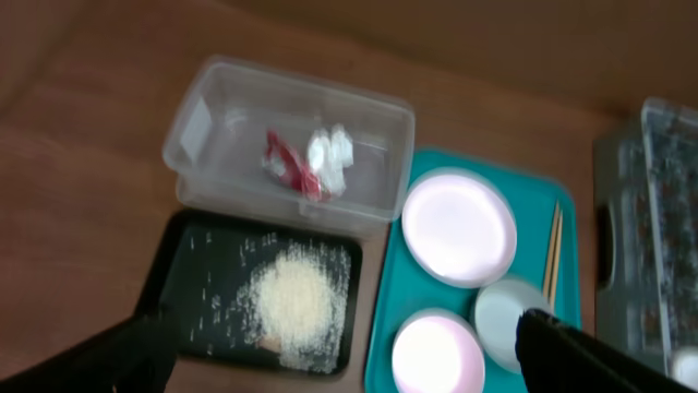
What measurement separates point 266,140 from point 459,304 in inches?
15.56

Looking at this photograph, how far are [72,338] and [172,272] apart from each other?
13.5cm

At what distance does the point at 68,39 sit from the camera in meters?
0.616

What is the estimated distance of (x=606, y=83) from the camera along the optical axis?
0.659 meters

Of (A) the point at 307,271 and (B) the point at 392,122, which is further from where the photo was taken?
(B) the point at 392,122

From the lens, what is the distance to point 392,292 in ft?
1.685

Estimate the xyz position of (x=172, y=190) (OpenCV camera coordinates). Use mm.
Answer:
(-266, -11, 530)

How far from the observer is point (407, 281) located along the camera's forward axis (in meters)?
0.524

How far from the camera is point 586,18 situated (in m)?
0.561

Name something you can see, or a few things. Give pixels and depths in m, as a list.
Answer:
- small plate (436, 352): 0.480 m

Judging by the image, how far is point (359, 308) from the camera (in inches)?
19.62

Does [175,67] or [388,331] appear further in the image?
[175,67]

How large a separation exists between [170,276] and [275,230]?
0.153m

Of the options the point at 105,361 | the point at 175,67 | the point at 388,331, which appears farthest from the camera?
the point at 175,67

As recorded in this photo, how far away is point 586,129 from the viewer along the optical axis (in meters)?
0.701

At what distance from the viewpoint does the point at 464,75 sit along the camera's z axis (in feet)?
2.339

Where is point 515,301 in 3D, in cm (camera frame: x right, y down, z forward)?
(24.5, 15.4, 52.2)

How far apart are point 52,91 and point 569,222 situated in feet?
2.886
